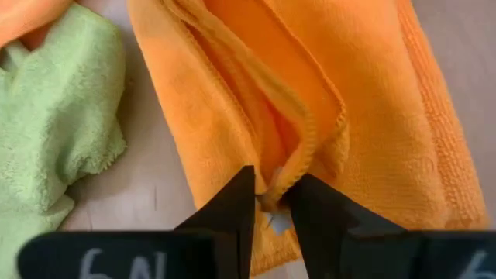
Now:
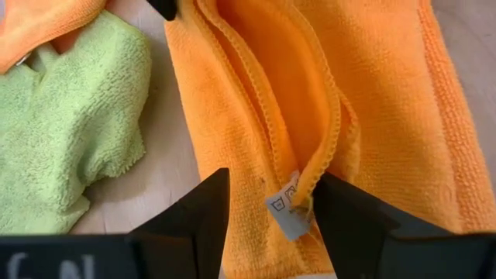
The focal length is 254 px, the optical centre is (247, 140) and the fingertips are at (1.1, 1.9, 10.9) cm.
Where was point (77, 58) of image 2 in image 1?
[48, 54]
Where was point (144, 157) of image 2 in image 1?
[126, 152]
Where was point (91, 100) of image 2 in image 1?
[63, 95]
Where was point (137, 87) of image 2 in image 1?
[111, 79]
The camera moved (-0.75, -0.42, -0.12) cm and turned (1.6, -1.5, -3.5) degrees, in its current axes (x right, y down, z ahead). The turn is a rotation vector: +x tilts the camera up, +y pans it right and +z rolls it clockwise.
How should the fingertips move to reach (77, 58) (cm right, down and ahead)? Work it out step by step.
Same point in image 1: (48, 54)
Lens distortion: small
With the camera's turn undone = (48, 54) rotated by (-1.6, 1.5, 3.5) degrees = (66, 52)
Disparity in x = 66 - 77 = -11 px
Pixels from centre = 66 - 247 = -181 px
Depth = (focal length * move right - pixels from centre * move ahead) / disparity = (254 * (-0.75) - (-181) * (-0.12)) / (-11) = (-190.5 - 21.72) / (-11) = -212.22 / (-11) = 19.3 cm
Right of the camera ~ -13.1 cm
Down from the camera ~ -6.3 cm
Offset = (right, down, depth) - fingertips = (-13.1, -6.3, 19.3) - (1.1, 1.9, 10.9) = (-14.2, -8.2, 8.4) cm
Would the fingertips close on that exact spot? no
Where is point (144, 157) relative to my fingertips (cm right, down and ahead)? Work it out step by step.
Same point in image 1: (126, 152)
Lens distortion: small
With the camera's turn undone = (126, 152) rotated by (-1.6, 1.5, 3.5) degrees = (133, 152)
Disparity in x = 133 - 144 = -11 px
Pixels from centre = 133 - 247 = -114 px
Depth = (focal length * move right - pixels from centre * move ahead) / disparity = (254 * (-0.75) - (-114) * (-0.12)) / (-11) = (-190.5 - 13.68) / (-11) = -204.18 / (-11) = 18.6 cm
Right of the camera = (x - centre x) * depth / focal length = (144 - 247) * 18.6 / 254 = -7.5 cm
Down from the camera = (y - centre y) * depth / focal length = (157 - 140) * 18.6 / 254 = 1.2 cm
Offset = (right, down, depth) - fingertips = (-7.5, 1.2, 18.6) - (1.1, 1.9, 10.9) = (-8.6, -0.7, 7.7) cm
Would the fingertips close on that exact spot? no
